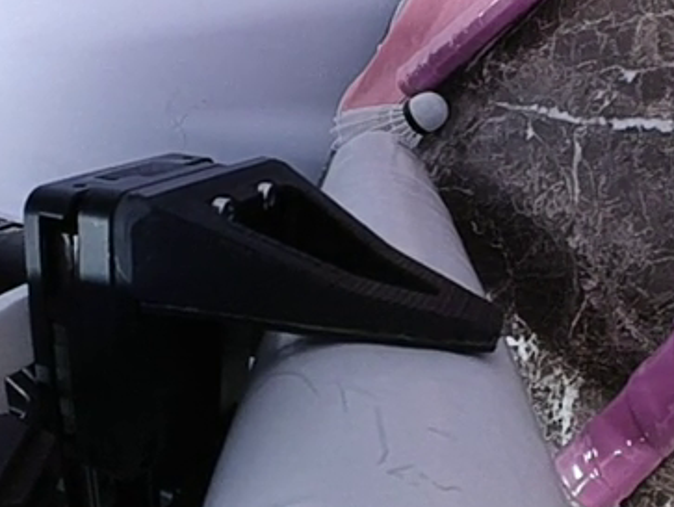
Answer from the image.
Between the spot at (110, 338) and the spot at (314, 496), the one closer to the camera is the spot at (314, 496).
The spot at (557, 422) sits 244 millimeters from the camera.
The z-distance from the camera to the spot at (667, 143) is 234 millimeters.
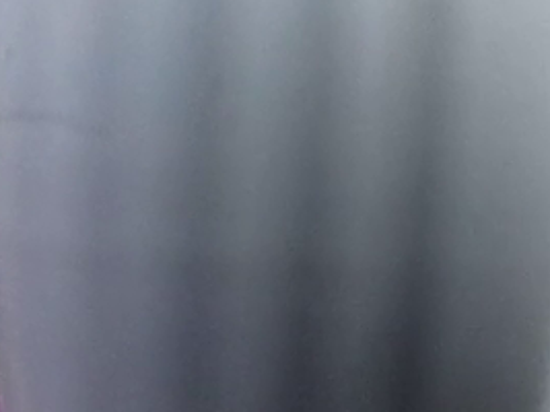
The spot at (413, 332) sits 48 millimeters from the camera.
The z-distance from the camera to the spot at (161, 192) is 48 millimeters.
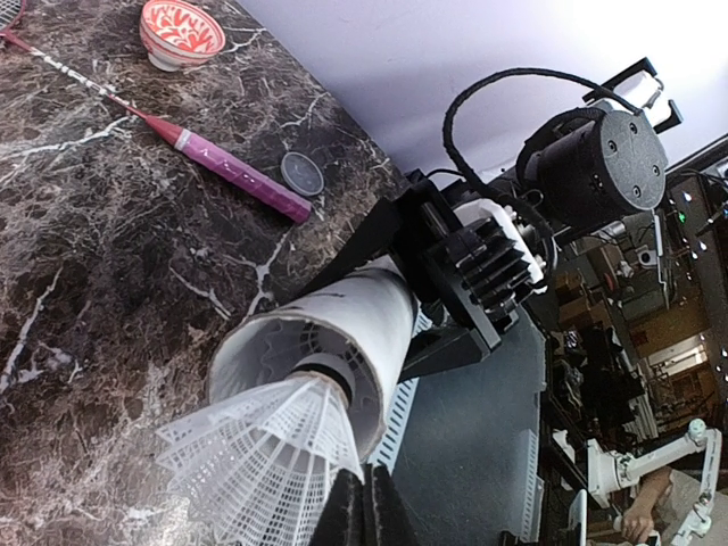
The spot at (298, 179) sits 491 millimeters from the camera.
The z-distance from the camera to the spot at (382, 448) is 393 millimeters.
